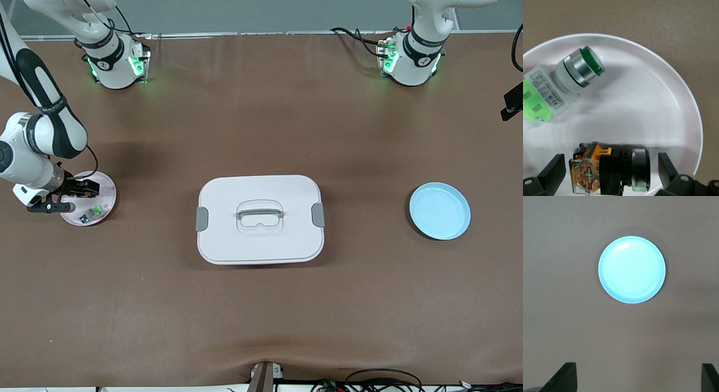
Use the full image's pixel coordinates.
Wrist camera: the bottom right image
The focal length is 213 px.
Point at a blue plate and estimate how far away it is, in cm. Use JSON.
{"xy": [632, 269], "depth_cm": 60.1}
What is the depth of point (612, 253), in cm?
58.9
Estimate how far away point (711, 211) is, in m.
0.579
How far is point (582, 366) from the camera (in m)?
0.654
